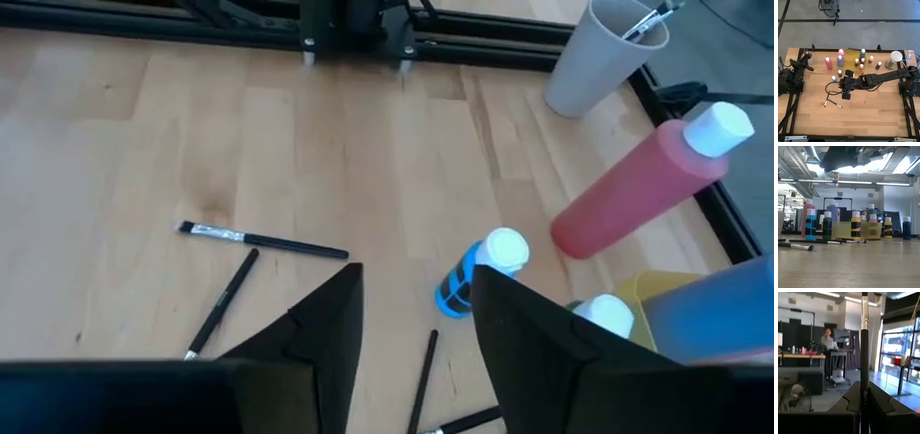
[INFO] claw tip to the small blue white-capped bottle at [457, 287] distance: 17 centimeters
